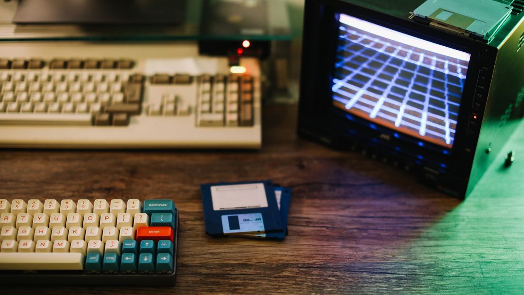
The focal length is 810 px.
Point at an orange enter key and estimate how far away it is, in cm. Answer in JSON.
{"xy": [154, 233], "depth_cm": 93.1}
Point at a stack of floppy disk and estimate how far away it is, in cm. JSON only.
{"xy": [246, 209], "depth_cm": 100.6}
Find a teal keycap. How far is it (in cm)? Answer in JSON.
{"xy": [158, 206], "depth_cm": 96.3}
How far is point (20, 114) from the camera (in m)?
1.08
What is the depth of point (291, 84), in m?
1.24
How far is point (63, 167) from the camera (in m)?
1.07
